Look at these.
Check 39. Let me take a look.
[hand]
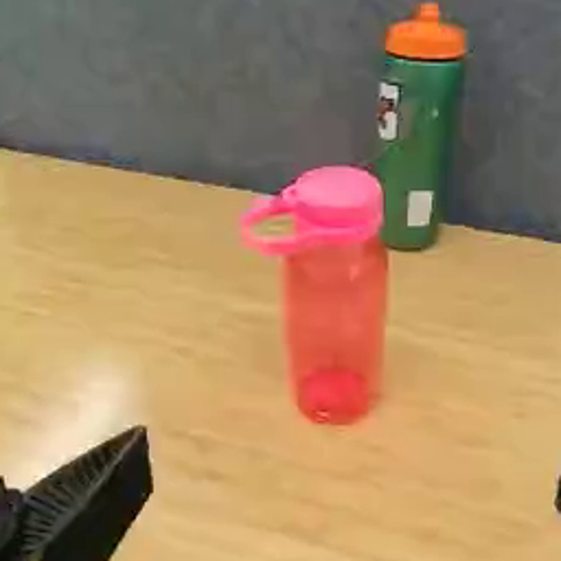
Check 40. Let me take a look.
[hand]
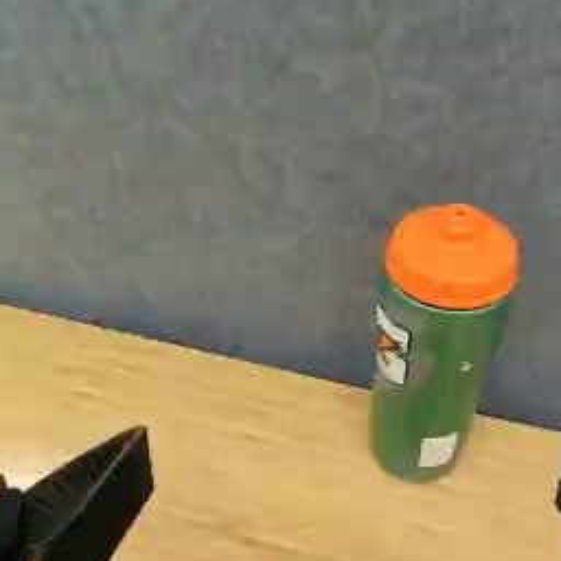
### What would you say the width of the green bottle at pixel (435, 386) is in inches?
About 3 inches.

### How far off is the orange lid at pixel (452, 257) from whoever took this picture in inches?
About 10 inches.

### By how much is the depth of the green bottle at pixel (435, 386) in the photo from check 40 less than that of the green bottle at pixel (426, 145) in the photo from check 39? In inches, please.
7 inches.

